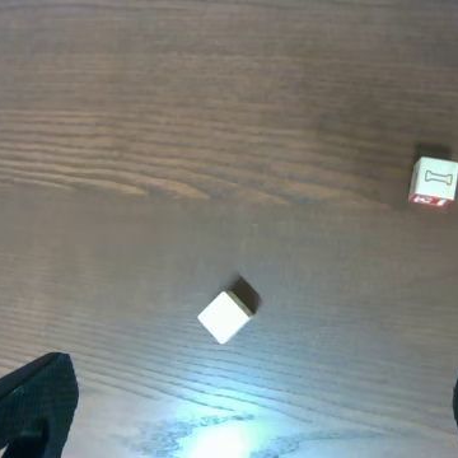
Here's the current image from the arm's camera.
How far must the end effector move forward until its tips are level with the plain wood block at column 225, row 316? I need it in millimeters. Return JSON.
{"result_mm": 194}
left or right of the jaws: the plain wood block at column 225, row 316
Return JSON.
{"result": "left"}
